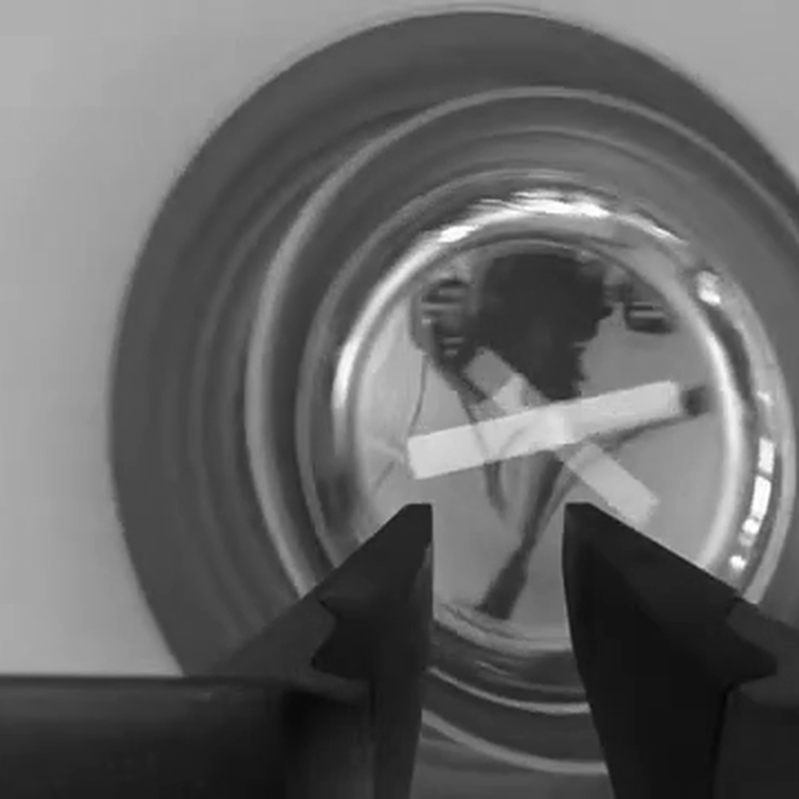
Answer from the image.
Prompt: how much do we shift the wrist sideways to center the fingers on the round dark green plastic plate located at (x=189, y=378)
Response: Left by 7.1cm

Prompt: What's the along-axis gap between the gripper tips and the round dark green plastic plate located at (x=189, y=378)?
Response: 7.8cm

